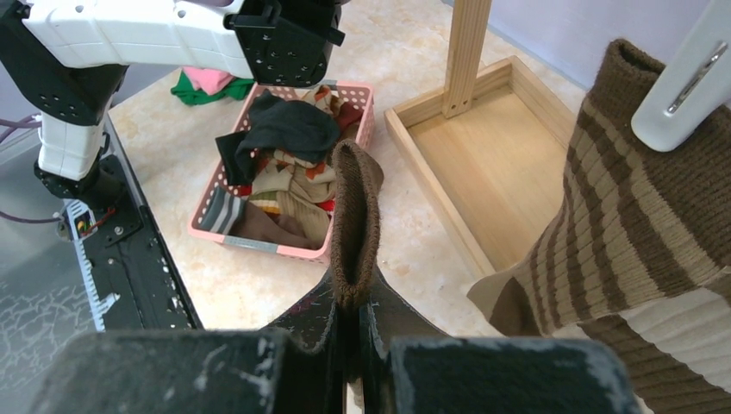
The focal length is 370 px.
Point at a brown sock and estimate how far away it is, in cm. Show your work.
Position in the image: (356, 219)
Edge pixels: (333, 225), (379, 226)
Size in pixels = sqrt((379 - 333)^2 + (226 - 225)^2) = 46 px
True size: about 1.3 cm
Depth = focal length * true size / size in pixels = 370 * 1.3 / 46 = 10.5 cm
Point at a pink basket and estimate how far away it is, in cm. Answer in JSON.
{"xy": [356, 92], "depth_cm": 59.8}
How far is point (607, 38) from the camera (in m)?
0.557
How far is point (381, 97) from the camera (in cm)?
68.0
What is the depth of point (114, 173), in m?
0.688
